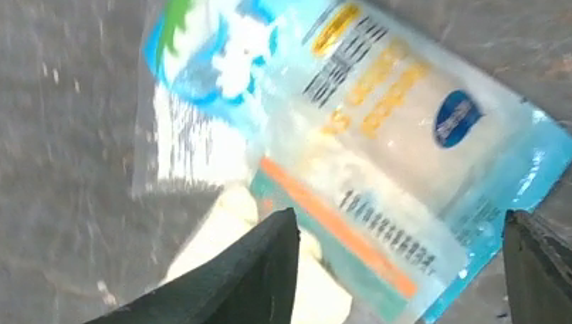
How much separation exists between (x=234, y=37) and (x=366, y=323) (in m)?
0.13

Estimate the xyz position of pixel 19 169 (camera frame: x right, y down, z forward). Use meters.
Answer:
(-0.129, 0.004, 0.332)

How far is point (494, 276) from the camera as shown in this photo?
0.763ft

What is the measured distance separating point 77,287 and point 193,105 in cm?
11.3

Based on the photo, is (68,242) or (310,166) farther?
(68,242)

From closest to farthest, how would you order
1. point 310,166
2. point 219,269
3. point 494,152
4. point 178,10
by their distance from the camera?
1. point 219,269
2. point 494,152
3. point 310,166
4. point 178,10

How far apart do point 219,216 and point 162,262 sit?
4.3 centimetres

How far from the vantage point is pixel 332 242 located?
0.25 metres

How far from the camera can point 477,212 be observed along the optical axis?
0.744ft

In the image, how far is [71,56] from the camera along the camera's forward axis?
12.57 inches

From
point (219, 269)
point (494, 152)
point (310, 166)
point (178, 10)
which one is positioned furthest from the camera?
point (178, 10)

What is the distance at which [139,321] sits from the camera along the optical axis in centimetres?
8.6

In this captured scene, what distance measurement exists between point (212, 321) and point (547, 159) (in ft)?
0.56

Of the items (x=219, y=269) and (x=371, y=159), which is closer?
(x=219, y=269)

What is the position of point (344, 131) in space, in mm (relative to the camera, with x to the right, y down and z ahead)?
(23, -12, 239)

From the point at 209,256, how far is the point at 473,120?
12.5cm

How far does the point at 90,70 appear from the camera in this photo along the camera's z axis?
1.033 feet

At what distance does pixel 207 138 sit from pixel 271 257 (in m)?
0.16

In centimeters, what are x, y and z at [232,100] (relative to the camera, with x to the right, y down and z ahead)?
(-2.0, -2.5, 25.6)

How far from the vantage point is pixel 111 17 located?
310 mm

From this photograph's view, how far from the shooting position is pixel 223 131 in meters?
0.28

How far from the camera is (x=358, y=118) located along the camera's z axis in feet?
0.78

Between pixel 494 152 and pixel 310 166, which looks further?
pixel 310 166
